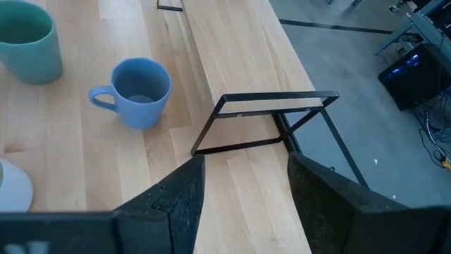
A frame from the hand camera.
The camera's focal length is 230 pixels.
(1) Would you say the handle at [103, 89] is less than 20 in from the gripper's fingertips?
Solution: yes
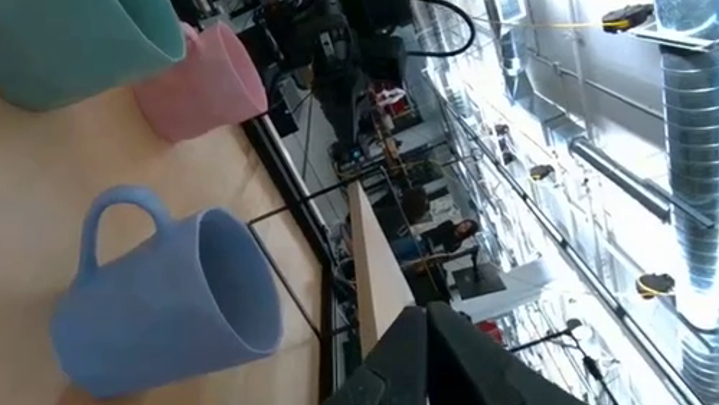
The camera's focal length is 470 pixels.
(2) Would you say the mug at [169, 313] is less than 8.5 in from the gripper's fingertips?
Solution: yes
